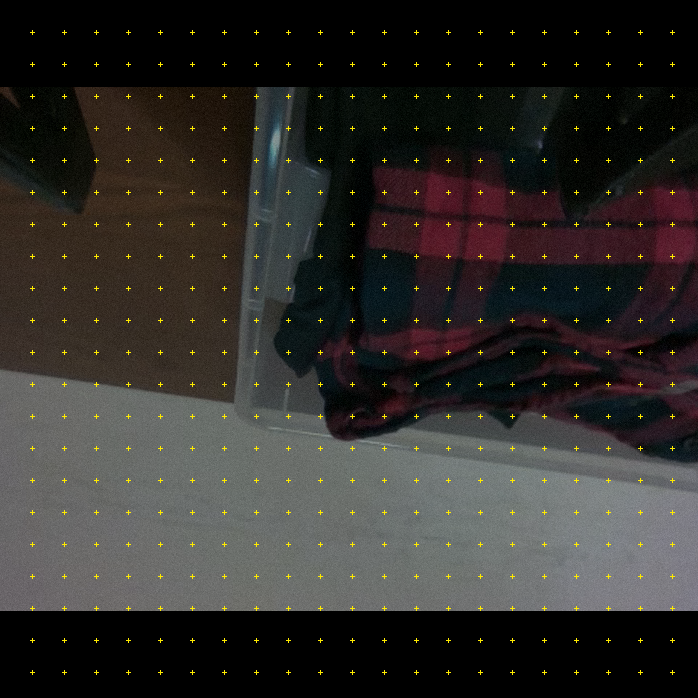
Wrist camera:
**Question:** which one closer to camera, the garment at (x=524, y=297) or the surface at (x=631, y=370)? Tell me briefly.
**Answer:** The garment at (x=524, y=297) sits closer.

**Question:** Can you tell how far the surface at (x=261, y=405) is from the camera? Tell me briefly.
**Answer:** About 11.8 in.

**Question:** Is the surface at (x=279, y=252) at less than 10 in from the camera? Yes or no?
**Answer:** yes

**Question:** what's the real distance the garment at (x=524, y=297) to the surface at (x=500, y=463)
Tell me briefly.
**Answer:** Approximately 20.3 in.

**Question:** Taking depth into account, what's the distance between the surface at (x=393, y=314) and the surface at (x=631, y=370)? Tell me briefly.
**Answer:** It's about 4.5 in.

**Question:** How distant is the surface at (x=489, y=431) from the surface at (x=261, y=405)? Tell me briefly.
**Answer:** Best guess: 6.3 in.

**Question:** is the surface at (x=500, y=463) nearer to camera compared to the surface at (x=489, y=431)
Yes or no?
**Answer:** no

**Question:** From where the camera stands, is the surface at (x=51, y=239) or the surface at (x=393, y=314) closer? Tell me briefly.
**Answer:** The surface at (x=393, y=314) is closer.

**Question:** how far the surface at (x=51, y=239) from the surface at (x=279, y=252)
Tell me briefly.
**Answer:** About 10.1 in apart.

